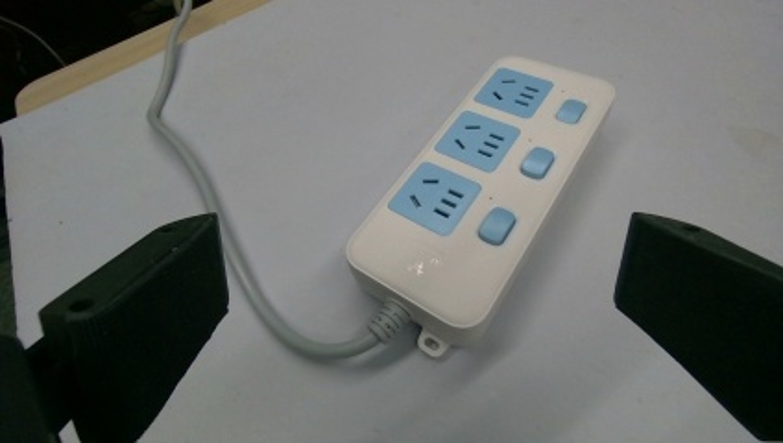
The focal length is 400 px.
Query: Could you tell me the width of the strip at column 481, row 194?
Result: 7.0 centimetres
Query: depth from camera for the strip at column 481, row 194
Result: 18.9 centimetres
